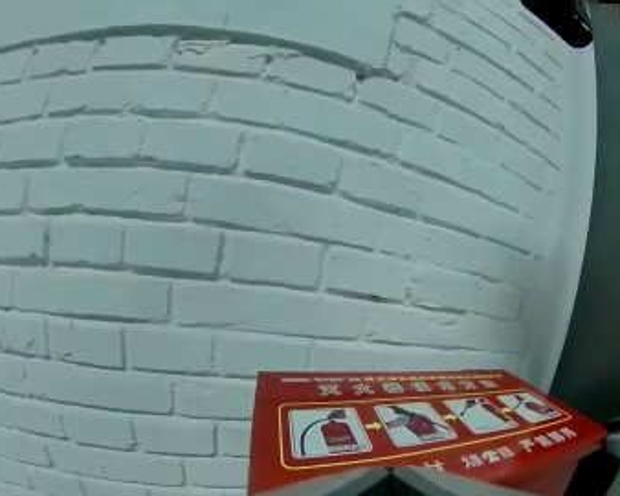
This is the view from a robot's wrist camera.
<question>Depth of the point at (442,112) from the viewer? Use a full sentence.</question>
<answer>The distance between the lens and the point at (442,112) is 37.8 cm.</answer>
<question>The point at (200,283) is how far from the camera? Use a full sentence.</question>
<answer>The point at (200,283) lies at roughly 33.7 cm from the camera.</answer>
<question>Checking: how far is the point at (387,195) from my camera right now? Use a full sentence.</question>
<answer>The depth of the point at (387,195) is 36.5 cm.</answer>
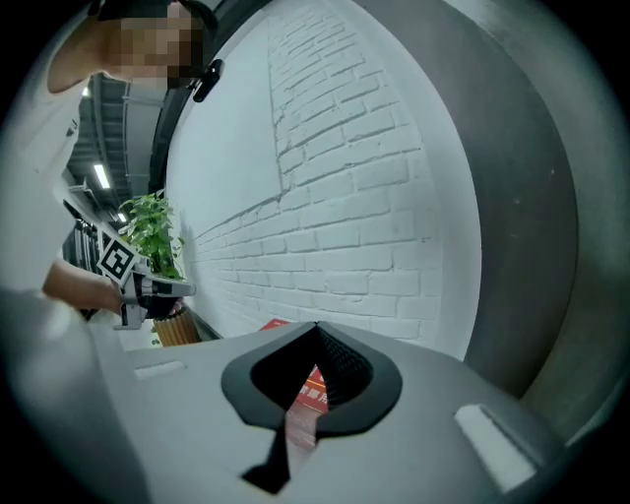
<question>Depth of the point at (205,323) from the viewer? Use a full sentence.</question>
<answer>The distance between the lens and the point at (205,323) is 135.5 cm.</answer>
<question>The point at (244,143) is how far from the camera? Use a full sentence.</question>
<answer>The point at (244,143) lies at roughly 49.9 cm from the camera.</answer>
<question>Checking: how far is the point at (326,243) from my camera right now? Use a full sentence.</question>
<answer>The depth of the point at (326,243) is 38.5 cm.</answer>
